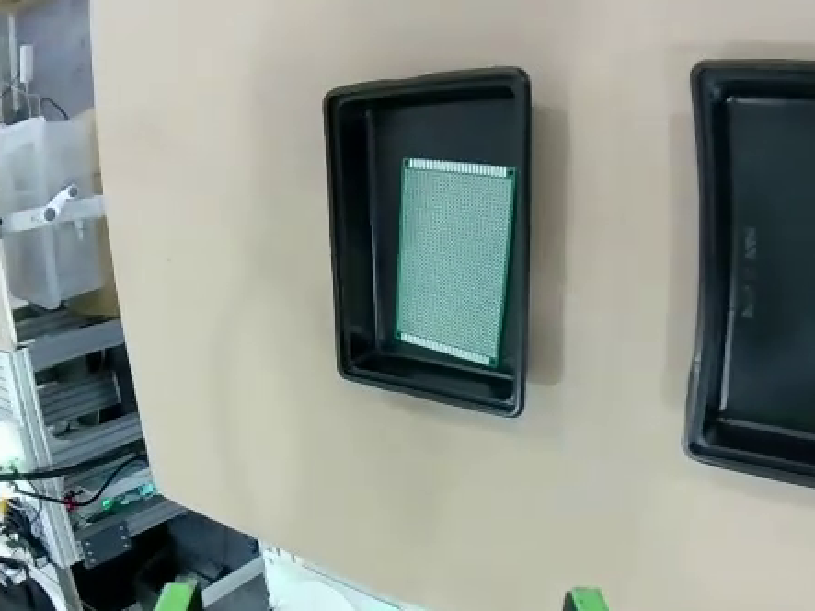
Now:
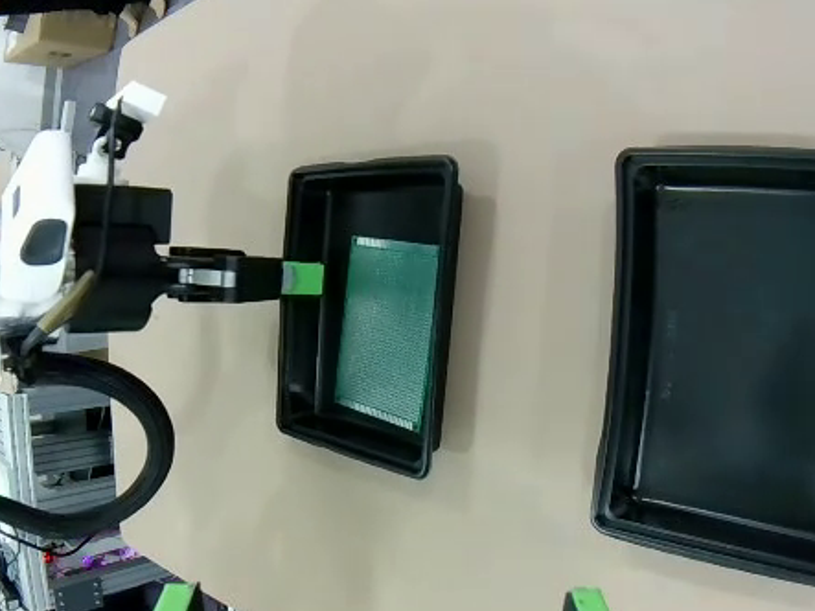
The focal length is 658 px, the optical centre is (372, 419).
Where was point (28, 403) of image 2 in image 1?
[29, 358]
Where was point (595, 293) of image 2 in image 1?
[666, 210]
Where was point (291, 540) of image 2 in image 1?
[346, 479]
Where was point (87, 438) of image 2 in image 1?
[90, 382]
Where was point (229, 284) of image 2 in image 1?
moved
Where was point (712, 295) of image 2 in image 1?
[792, 211]
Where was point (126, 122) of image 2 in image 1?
moved
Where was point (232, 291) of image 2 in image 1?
moved
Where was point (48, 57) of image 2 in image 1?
out of view
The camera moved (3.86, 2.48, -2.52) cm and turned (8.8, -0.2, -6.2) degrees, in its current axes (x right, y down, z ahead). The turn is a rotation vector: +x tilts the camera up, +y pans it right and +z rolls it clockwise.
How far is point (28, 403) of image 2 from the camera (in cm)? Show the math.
Match in image 1: (29, 358)
Lens distortion: too large to triangulate
Estimated depth ≈ 150.8 cm
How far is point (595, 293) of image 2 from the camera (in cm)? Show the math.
Match in image 1: (666, 210)
Lens distortion: too large to triangulate
Estimated depth ≈ 33.4 cm
